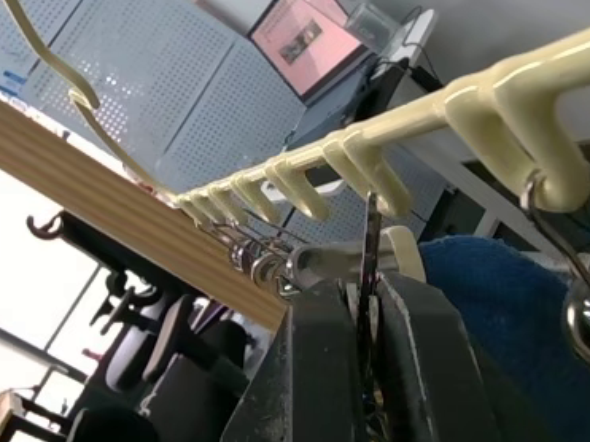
Distance from point (124, 223) to point (201, 279)?
A. 7.1 centimeters
B. 1.5 centimeters
C. 4.2 centimeters
D. 2.5 centimeters
Answer: A
Need to know the nearer one: point (267, 380) or point (124, 223).
A. point (124, 223)
B. point (267, 380)
Answer: B
How far away does point (387, 18) sit from the point where this was shot?
A. 56.7 centimeters
B. 112.4 centimeters
C. 14.5 centimeters
D. 28.6 centimeters
Answer: B
What distance separates point (174, 102) from the camera?
A. 164.3 centimeters
B. 86.9 centimeters
Answer: A
Point (511, 404) and point (201, 279): which one is nearer to the camera?
A. point (201, 279)
B. point (511, 404)
Answer: B
